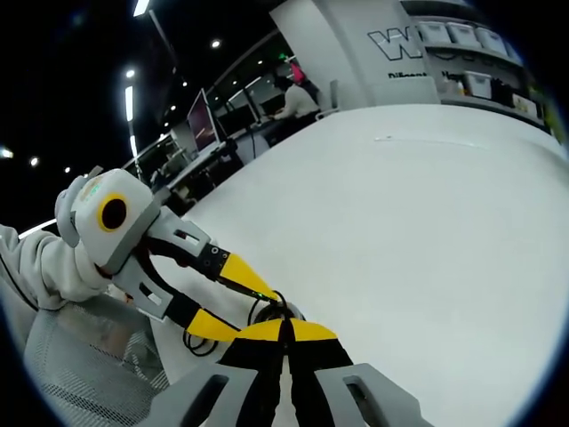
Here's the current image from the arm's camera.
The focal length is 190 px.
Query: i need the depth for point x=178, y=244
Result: 13.6cm
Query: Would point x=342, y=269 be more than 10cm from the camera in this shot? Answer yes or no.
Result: yes
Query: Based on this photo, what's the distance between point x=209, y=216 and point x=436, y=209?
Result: 43.5cm
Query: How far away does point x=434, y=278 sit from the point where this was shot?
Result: 11.6cm
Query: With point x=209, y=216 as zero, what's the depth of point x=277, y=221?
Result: -14.0cm
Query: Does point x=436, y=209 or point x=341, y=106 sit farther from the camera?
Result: point x=341, y=106
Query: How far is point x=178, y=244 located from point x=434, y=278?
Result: 21.4cm
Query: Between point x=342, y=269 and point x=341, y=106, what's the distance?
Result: 239.2cm
